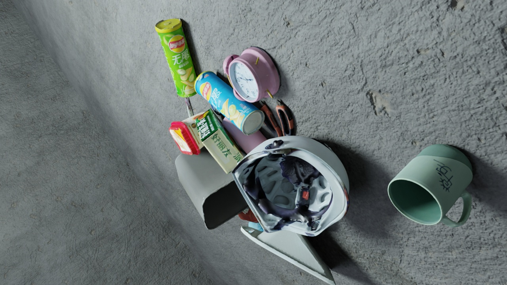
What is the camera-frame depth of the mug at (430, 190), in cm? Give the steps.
Opposite edges: (388, 183), (470, 183)
Physical span across the view ≈ 12.2 cm
Apparent span = 470 - 388 = 82 px
Focal length ≈ 360 px
Distance from the camera = focal length * physical span / apparent span = 360 * 12.2 / 82 = 53.6 cm
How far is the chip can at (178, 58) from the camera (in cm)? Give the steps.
Opposite edges: (166, 19), (191, 96)
Physical span across the view ≈ 22.7 cm
Apparent span = sqrt((191 - 166)^2 + (96 - 19)^2) = 81 px
Distance from the camera = focal length * physical span / apparent span = 360 * 22.7 / 81 = 100.9 cm
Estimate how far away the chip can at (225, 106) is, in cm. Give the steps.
Opposite edges: (197, 77), (260, 128)
Physical span across the view ≈ 20.5 cm
Apparent span = sqrt((260 - 197)^2 + (128 - 77)^2) = 81 px
Distance from the camera = focal length * physical span / apparent span = 360 * 20.5 / 81 = 91.1 cm
